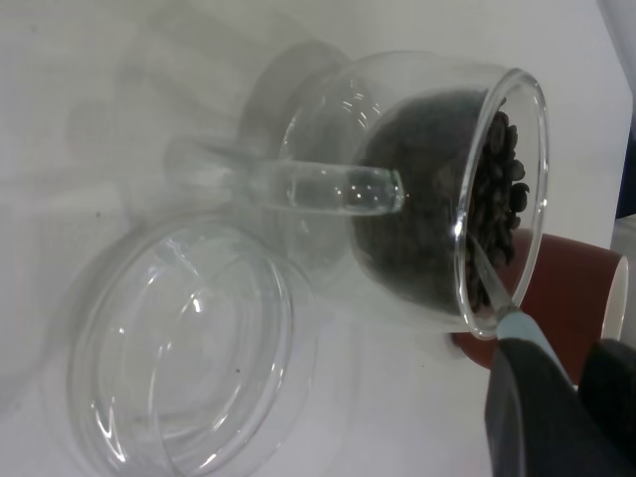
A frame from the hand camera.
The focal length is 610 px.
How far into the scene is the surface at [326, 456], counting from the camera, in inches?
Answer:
11.2in.
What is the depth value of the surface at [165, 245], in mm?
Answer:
185mm.
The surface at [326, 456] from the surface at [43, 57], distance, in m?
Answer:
0.211m.
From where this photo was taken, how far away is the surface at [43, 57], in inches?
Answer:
5.7in.
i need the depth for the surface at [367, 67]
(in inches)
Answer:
10.3in.
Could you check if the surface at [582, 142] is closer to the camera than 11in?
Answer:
No.
